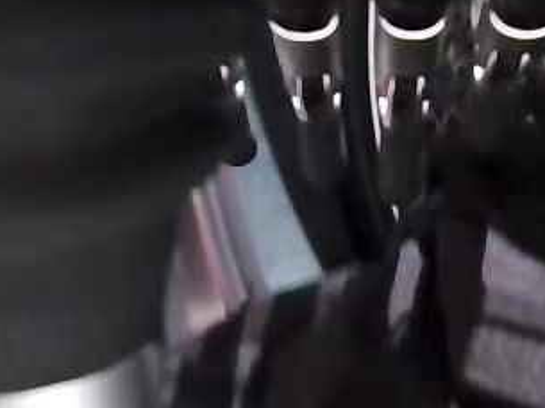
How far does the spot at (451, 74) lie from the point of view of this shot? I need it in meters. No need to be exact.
~0.15 m
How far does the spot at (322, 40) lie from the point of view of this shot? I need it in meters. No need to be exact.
~0.12 m
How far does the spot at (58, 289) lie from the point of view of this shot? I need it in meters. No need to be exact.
~0.07 m
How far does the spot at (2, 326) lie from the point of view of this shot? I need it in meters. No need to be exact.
~0.07 m
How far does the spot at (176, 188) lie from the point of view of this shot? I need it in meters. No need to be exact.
~0.07 m
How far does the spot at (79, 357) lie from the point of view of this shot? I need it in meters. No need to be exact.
~0.07 m
